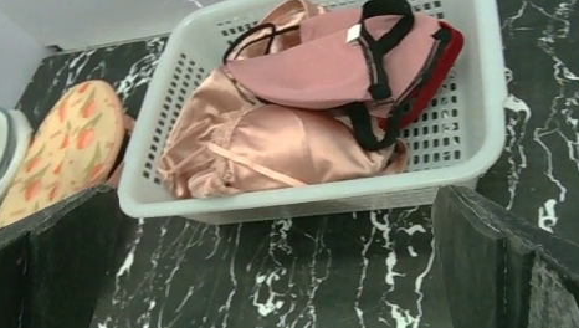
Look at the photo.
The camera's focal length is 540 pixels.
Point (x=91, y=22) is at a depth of 88 centimeters.
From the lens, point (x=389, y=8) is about 51 centimeters away.
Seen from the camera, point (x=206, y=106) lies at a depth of 55 centimeters.
